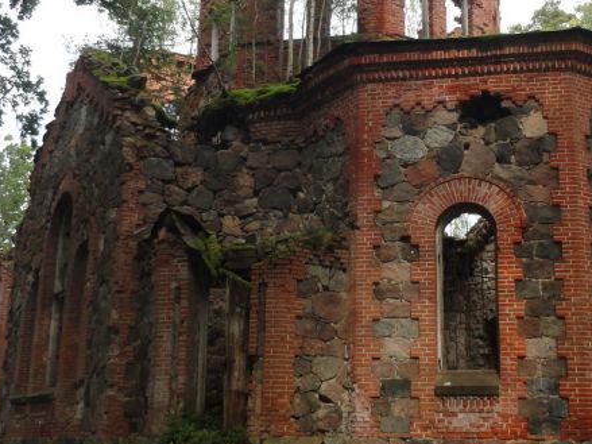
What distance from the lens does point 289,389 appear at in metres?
11.7

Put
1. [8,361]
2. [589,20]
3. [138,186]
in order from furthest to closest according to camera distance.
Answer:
1. [589,20]
2. [8,361]
3. [138,186]

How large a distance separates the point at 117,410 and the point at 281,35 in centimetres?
992

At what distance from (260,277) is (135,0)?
8824 mm

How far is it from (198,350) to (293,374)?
1.67m

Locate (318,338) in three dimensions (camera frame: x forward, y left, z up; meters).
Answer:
(11.86, -0.31, -1.48)

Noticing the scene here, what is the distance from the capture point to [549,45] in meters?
11.7

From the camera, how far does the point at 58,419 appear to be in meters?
14.7

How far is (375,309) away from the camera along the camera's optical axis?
1163 cm

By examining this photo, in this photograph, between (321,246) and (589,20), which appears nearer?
(321,246)

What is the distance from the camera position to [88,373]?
46.5ft

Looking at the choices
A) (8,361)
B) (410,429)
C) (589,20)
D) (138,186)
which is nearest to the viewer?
(410,429)

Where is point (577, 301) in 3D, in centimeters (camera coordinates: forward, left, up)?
(1092, -341, -96)

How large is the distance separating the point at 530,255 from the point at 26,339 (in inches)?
400

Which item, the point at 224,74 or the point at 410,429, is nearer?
the point at 410,429

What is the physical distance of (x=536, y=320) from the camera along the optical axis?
11.0 m

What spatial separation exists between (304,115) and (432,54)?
2405 millimetres

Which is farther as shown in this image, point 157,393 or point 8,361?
point 8,361

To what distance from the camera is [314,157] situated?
13.3 meters

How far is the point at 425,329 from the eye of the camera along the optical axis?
1144 centimetres

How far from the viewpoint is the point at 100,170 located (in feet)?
50.2

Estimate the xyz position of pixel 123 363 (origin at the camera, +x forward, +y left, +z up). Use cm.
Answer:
(1343, 245, -202)

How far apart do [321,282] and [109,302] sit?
3670mm
